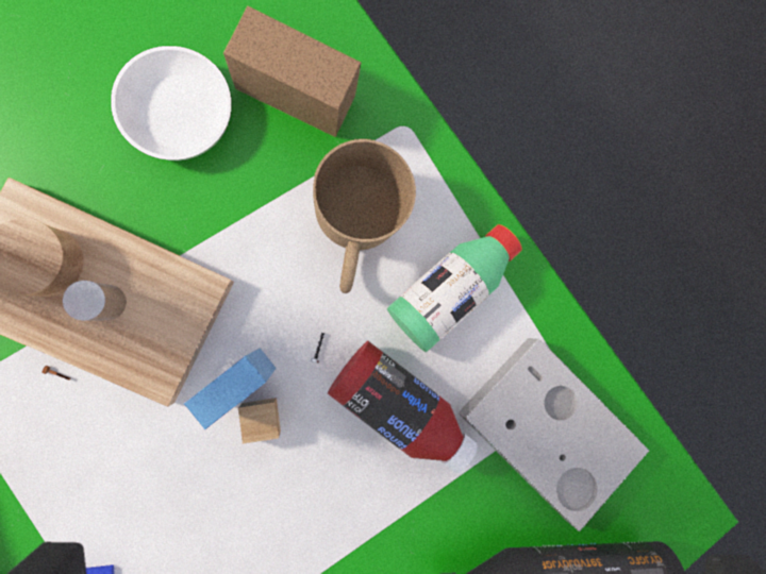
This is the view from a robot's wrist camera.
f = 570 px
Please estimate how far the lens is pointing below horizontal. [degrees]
82

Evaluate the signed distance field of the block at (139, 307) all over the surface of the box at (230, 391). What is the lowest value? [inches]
0.8

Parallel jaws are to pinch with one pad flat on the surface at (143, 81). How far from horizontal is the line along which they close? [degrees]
45

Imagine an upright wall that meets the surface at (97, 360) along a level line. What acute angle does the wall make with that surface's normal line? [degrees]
0

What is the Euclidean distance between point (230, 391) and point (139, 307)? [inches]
5.2

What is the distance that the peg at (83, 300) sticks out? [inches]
1.8

